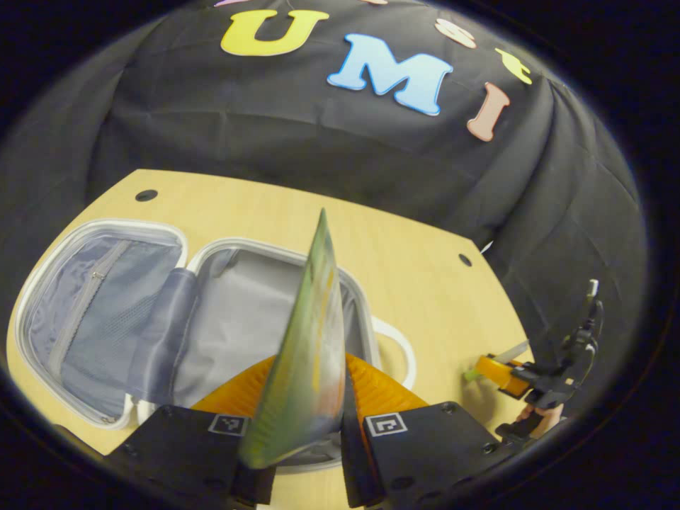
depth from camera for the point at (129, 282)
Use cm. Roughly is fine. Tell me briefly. Estimated at 19 centimetres.
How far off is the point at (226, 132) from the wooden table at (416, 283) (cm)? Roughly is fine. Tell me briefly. ~78 centimetres
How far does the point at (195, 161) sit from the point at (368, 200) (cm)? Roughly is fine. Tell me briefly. Straight line: 67 centimetres.
